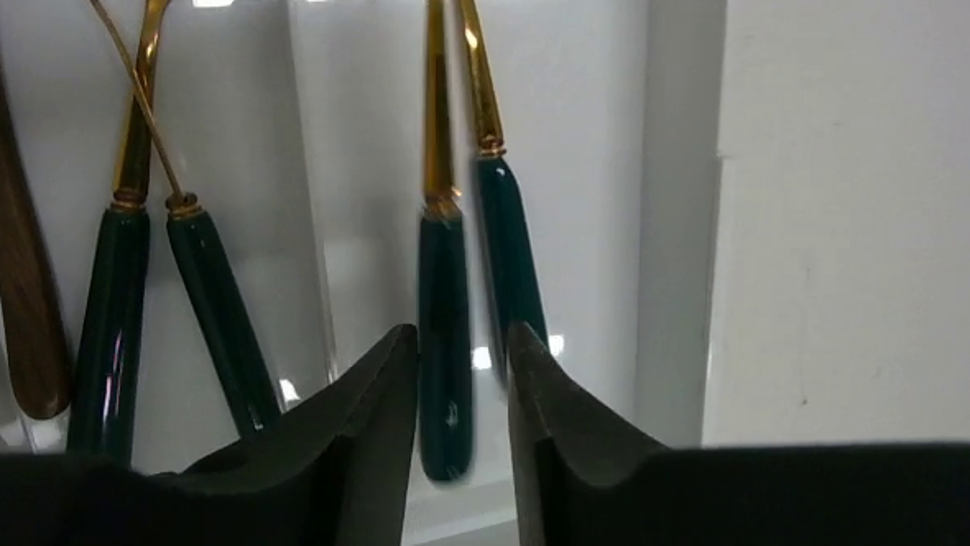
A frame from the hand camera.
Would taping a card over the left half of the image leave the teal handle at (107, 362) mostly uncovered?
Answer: no
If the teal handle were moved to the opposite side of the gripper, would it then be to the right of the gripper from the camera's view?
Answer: yes
